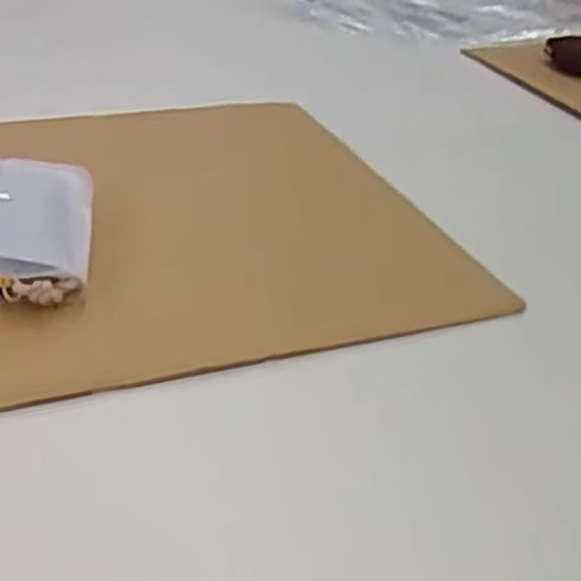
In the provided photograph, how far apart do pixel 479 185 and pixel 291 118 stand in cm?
19.1

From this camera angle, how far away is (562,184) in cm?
79.2

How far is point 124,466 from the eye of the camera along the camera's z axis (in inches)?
17.33

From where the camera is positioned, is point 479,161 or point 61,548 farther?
point 479,161

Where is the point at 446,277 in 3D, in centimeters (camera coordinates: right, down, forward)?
(10.1, -0.8, 55.2)

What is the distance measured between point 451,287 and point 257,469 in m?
0.179

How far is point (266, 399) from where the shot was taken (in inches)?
18.41

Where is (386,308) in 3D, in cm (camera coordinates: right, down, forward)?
(5.9, 1.1, 51.9)

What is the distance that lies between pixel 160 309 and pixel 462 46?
65.2 centimetres

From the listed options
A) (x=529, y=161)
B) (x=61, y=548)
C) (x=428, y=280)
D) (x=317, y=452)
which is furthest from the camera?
(x=529, y=161)

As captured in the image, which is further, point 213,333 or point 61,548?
point 213,333

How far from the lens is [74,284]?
0.498 metres

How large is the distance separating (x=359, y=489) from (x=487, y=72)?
0.629m

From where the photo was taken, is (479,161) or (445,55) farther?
(445,55)

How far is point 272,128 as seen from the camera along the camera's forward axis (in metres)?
0.733

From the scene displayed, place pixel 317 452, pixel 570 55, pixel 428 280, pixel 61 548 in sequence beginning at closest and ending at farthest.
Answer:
pixel 61 548
pixel 317 452
pixel 428 280
pixel 570 55

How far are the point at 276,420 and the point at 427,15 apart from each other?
771mm

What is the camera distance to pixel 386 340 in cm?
50.3

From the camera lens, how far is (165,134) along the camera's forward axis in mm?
721

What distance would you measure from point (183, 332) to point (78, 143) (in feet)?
0.927

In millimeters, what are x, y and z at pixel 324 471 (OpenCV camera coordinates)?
(19, 102, 467)

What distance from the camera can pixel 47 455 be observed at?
427 millimetres

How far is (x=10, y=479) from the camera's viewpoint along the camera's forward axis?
0.419 metres
